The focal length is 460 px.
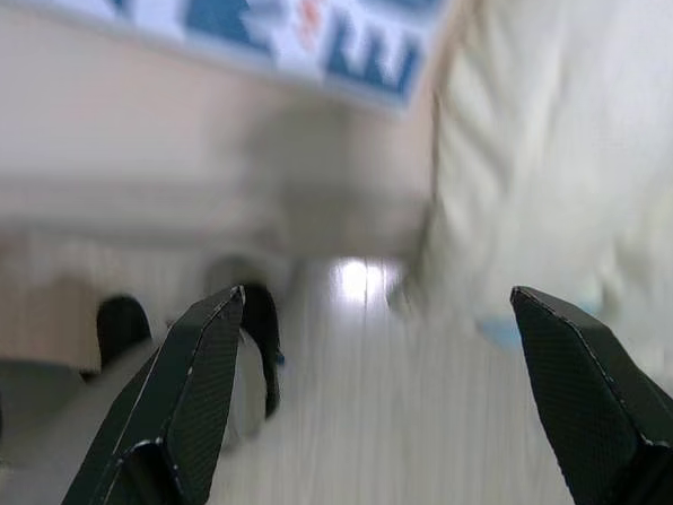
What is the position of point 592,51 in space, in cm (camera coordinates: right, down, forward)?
(10.7, -8.4, 18.7)

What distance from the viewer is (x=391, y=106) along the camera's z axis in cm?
21.6

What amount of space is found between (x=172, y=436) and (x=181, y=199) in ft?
0.615

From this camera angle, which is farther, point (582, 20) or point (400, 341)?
point (400, 341)

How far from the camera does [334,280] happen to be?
712mm

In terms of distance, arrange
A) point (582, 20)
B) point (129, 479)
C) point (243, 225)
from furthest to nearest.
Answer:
point (243, 225), point (582, 20), point (129, 479)

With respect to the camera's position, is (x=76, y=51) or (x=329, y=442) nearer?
(x=76, y=51)

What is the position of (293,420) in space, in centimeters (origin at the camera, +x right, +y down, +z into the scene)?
(-6.8, 26.4, 72.4)

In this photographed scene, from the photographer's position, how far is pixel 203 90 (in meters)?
0.212

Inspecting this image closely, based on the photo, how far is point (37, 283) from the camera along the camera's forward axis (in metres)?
0.638

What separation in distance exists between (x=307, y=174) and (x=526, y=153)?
0.332 feet

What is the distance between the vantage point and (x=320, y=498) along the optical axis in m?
0.738

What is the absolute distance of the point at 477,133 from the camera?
8.36 inches

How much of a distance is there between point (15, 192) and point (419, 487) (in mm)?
737

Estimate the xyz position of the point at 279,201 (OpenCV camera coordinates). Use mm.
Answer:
(-29, -26, 233)

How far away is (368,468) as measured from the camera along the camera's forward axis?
0.746m

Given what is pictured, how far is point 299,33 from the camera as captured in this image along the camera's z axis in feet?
0.669

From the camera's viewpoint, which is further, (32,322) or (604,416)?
(32,322)

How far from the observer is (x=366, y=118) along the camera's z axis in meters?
0.217

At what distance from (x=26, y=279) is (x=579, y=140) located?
699 mm

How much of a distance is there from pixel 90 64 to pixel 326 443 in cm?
66.1

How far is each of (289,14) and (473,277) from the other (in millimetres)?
161

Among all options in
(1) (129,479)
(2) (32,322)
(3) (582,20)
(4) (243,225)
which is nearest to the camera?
(1) (129,479)
